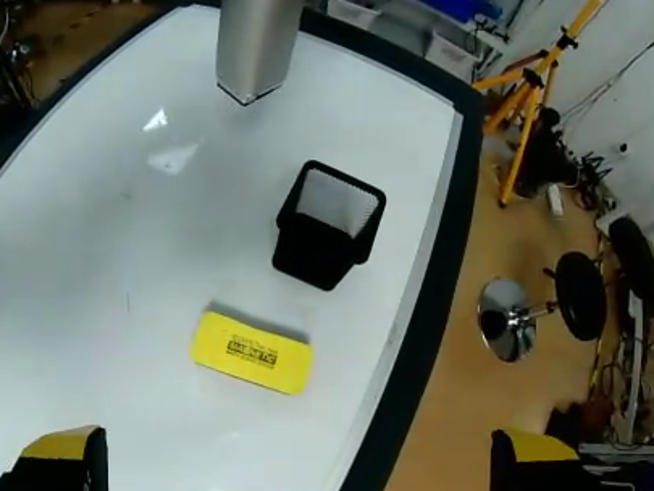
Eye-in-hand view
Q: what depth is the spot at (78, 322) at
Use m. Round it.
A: 0.28 m
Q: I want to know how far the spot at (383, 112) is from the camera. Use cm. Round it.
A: 50 cm
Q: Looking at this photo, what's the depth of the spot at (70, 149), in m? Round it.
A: 0.35 m
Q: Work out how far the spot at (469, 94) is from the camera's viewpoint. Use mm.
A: 597 mm
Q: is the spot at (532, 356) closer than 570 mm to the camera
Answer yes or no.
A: no
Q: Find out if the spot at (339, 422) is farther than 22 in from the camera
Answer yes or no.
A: no
